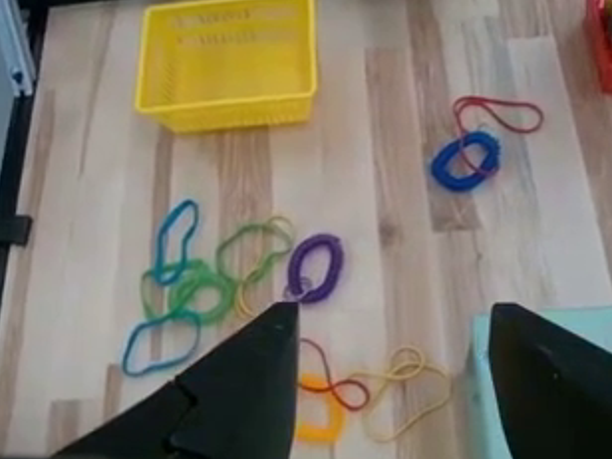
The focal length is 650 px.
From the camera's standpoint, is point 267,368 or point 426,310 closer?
point 267,368

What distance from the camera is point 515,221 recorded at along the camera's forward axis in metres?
0.515

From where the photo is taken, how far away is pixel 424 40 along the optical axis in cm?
59.5

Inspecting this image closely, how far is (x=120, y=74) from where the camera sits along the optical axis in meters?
0.631

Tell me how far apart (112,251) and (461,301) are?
29.3cm

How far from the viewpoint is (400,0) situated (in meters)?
0.618

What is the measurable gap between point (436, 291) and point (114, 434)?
0.454m

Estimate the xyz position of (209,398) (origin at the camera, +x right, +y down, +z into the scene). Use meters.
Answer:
(-0.011, 0.019, 0.072)

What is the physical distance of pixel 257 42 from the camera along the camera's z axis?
609 millimetres

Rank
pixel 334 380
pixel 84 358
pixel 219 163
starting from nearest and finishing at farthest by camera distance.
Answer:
1. pixel 334 380
2. pixel 84 358
3. pixel 219 163

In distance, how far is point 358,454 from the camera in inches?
18.29

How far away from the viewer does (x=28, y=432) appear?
50.4cm

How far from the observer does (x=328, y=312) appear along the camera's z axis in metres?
0.508

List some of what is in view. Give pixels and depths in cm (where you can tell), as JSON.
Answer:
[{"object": "purple-red band", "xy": [471, 155]}, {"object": "yellow basket", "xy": [227, 56], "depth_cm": 60.9}]

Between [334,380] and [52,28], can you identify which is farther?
[52,28]

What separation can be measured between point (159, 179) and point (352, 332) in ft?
0.723

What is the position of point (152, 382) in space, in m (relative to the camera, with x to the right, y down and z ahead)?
(-0.119, 0.118, 0.507)

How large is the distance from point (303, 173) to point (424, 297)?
14.9 cm
